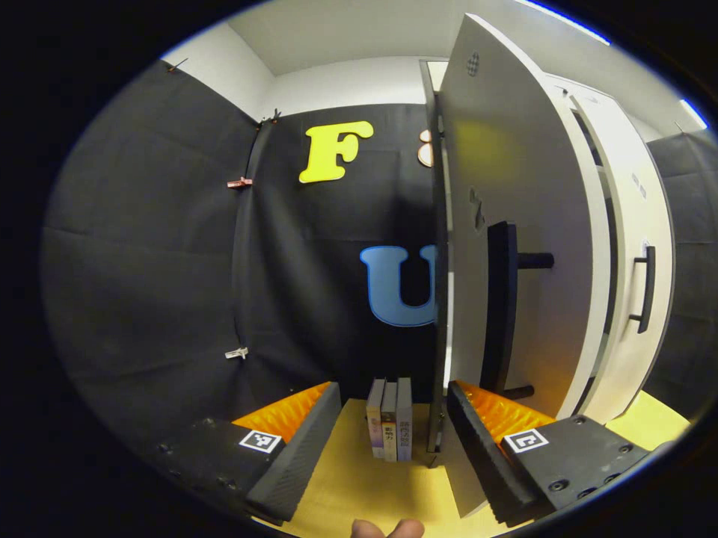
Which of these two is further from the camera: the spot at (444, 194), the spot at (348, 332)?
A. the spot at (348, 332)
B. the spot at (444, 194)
A.
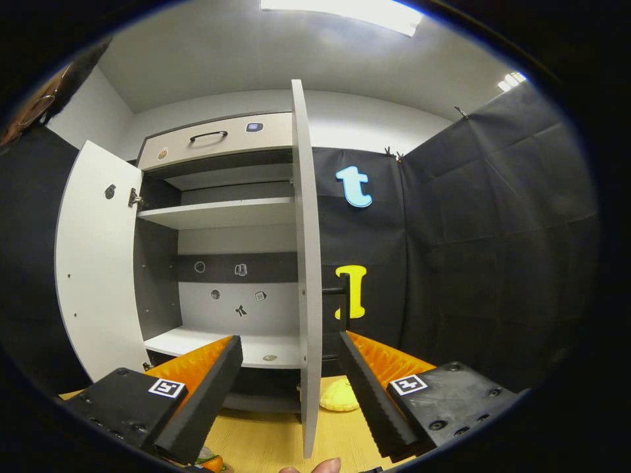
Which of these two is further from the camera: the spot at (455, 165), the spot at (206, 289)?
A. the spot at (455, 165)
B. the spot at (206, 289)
A.
